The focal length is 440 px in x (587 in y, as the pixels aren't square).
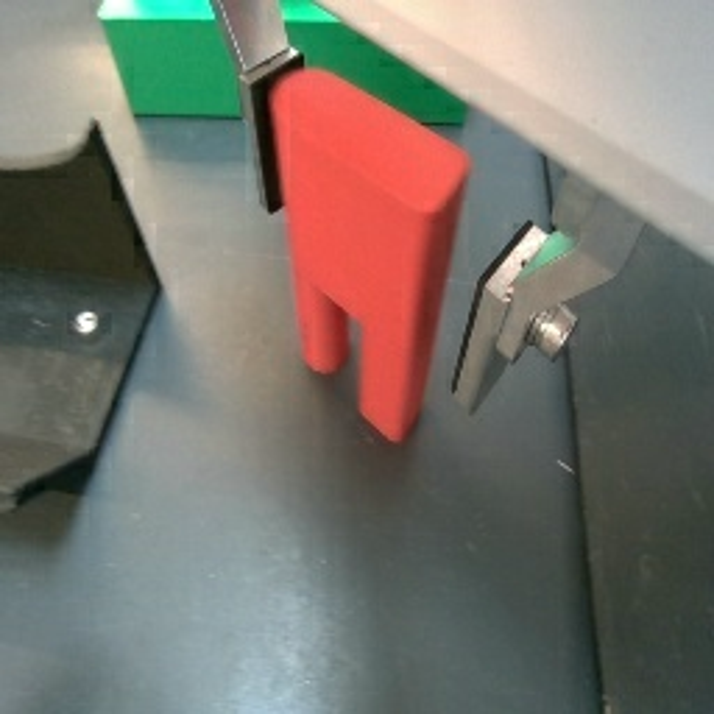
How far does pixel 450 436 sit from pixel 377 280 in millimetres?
81

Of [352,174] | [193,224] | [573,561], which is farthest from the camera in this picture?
[193,224]

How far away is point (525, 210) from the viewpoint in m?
0.258

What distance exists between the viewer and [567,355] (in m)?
0.211

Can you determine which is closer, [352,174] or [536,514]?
[352,174]

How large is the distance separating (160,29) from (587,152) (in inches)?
10.98

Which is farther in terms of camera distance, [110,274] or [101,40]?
[101,40]

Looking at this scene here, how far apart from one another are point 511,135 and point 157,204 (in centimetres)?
22.9

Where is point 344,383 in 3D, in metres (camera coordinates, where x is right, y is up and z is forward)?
(-0.002, -0.009, 0.207)

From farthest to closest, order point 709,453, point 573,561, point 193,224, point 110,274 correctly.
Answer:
point 193,224 > point 110,274 > point 573,561 > point 709,453

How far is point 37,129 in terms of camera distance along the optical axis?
0.965 ft

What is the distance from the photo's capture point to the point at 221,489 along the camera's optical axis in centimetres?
18.5

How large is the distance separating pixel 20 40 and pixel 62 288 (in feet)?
0.759

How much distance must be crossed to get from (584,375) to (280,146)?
5.89 inches

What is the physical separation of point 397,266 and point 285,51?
0.245 ft

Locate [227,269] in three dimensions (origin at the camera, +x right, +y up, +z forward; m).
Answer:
(-0.067, 0.036, 0.239)

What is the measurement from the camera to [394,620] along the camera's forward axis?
16.3 centimetres

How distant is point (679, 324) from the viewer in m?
0.169

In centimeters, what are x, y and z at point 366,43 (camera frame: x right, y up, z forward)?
(1.1, 14.2, 26.1)

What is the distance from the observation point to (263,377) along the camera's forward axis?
209 mm

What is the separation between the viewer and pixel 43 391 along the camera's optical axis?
0.648 feet

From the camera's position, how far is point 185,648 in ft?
0.523

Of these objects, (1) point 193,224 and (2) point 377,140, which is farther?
(1) point 193,224
